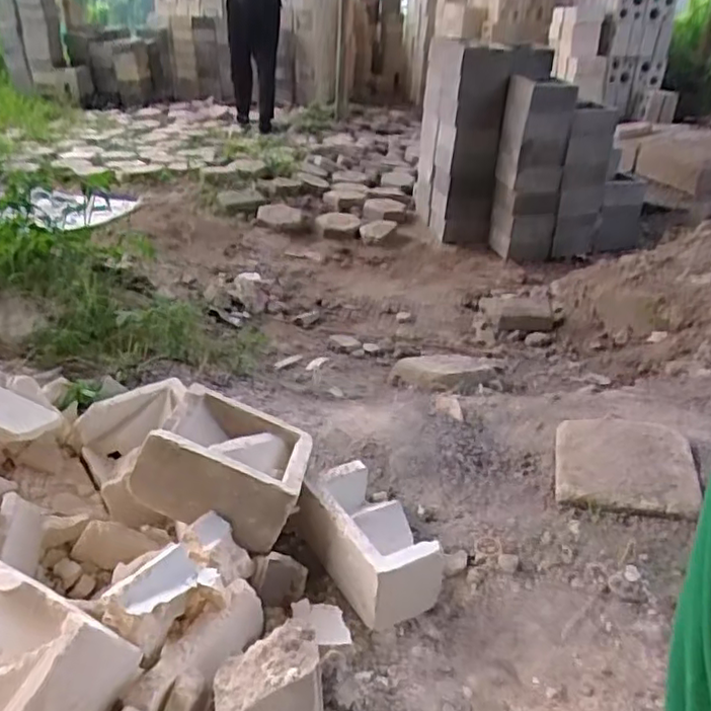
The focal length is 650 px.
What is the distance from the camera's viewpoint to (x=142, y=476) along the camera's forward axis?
2.564 ft

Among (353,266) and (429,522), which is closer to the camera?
(429,522)

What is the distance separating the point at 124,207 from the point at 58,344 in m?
1.508

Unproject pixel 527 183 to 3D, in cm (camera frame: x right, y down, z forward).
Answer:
(64.9, -64.9, 246.0)

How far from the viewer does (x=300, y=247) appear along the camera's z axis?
8.234 ft

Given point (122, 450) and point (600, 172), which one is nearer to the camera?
point (122, 450)

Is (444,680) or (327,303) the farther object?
(327,303)

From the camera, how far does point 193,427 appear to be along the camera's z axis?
35.38 inches

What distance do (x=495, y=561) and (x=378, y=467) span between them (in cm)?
25.0

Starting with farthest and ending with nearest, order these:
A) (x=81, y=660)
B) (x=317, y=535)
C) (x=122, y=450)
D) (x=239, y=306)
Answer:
(x=239, y=306), (x=122, y=450), (x=317, y=535), (x=81, y=660)

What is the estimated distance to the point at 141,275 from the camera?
1.888 meters

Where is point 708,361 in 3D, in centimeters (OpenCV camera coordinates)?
(79.4, 1.3, 146.4)

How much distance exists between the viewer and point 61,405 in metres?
1.120

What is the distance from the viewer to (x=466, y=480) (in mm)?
1049

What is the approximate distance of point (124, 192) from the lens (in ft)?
8.826

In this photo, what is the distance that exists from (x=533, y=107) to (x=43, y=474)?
6.605 ft

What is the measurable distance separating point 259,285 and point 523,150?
106.7cm

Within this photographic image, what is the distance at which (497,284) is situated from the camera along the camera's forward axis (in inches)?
96.25

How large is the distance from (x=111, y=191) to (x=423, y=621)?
239.5 centimetres

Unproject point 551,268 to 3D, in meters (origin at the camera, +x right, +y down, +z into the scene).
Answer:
(0.750, -0.331, 2.490)

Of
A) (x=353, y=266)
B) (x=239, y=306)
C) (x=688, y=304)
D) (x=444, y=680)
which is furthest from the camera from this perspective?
(x=353, y=266)

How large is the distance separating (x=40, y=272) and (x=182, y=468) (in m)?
0.901

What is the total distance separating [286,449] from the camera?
37.48 inches
